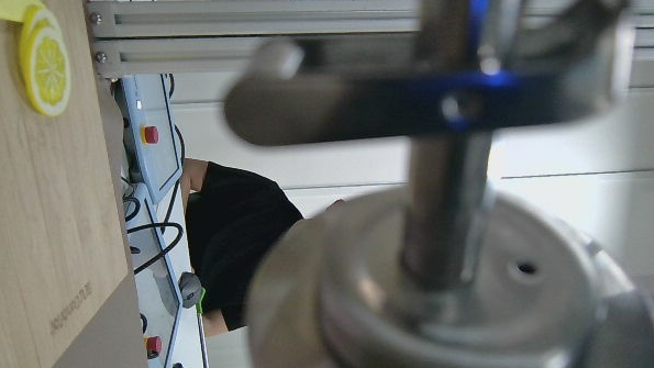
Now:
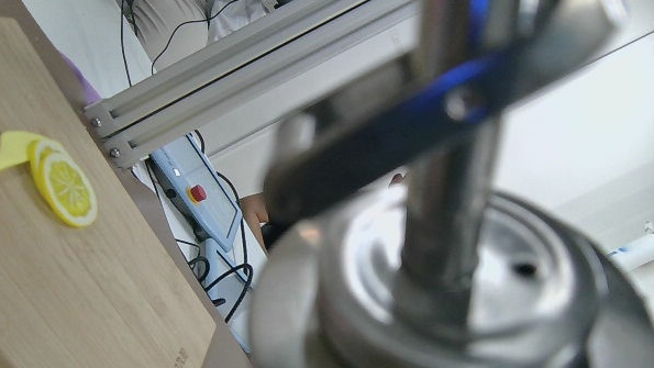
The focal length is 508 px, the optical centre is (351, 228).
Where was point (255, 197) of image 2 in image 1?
[196, 162]
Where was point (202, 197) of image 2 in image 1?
[154, 140]
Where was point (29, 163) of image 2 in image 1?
[21, 25]
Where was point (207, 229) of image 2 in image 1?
[144, 173]
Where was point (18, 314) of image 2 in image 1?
out of view
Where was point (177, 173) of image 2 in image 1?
[139, 105]
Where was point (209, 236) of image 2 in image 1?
[143, 181]
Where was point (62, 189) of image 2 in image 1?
[43, 68]
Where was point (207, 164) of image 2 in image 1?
[168, 109]
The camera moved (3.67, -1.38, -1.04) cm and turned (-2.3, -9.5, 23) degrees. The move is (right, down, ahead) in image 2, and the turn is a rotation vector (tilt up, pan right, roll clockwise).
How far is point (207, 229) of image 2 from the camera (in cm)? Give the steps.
Same point in image 1: (144, 173)
Lens distortion: small
Corrected for the turn = (144, 173) rotated by (2.3, 9.5, -23) degrees = (226, 221)
Parallax in x = 226 − 207 = 19 px
Pixels from centre = 226 − 351 = -125 px
Depth = (focal length × move right − pixels from centre × move ahead) ÷ parallax = (508 × 3.67 − (-125) × (-1.04)) ÷ 19 = (1864.36 − 130) ÷ 19 = 1734.36 ÷ 19 = 91.3 cm
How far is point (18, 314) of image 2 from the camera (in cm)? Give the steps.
Same point in image 1: out of view, so can't triangulate
Depth ≈ 28.5 cm
